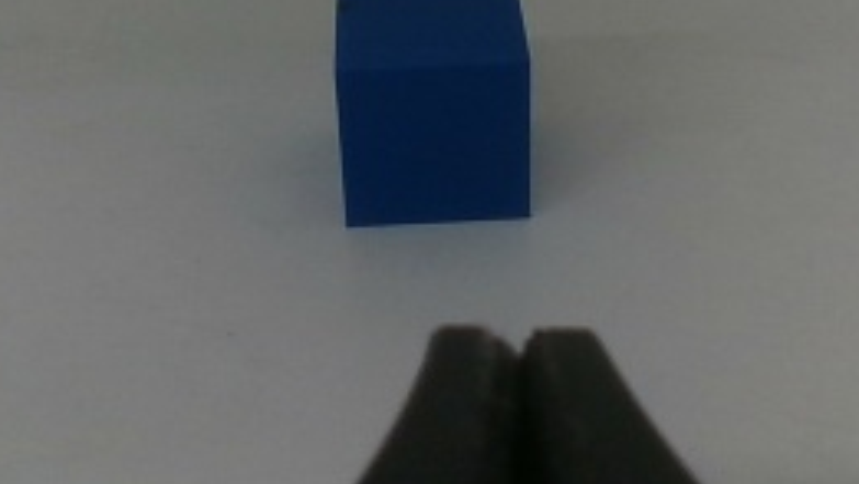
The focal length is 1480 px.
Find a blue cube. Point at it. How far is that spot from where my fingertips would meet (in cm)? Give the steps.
Where the fingertips would meet: at (507, 442), depth ≈ 11.9 cm
Blue cube: at (432, 93), depth ≈ 38.2 cm
Ahead = object depth − fingertip depth = 38.2 − 11.9 = 26.3 cm
Right of the fingertips ≈ -0.3 cm
Down from the fingertips ≈ -1.8 cm
Distance = √(ahead² + right² + down²) = √(26.3² + (-0.3)² + (-1.8)²) = 26.4 cm
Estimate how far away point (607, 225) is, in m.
0.40
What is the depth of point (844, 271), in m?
0.38
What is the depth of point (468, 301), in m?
0.38
